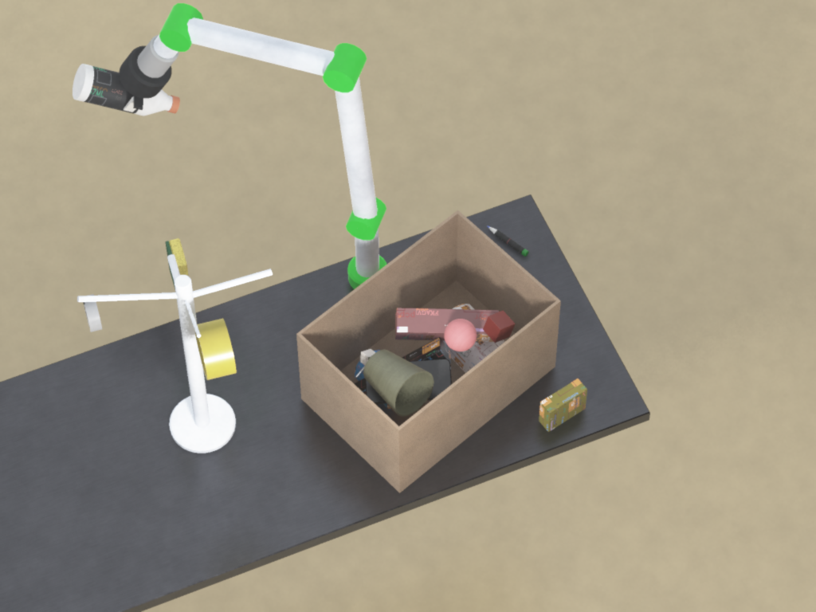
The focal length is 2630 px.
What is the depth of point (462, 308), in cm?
467.7
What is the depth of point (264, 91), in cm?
598.2
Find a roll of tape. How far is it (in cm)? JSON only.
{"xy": [92, 315], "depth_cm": 423.9}
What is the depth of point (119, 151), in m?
5.89
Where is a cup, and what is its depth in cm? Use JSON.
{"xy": [398, 382], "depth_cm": 445.8}
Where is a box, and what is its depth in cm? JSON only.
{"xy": [562, 405], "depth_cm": 461.0}
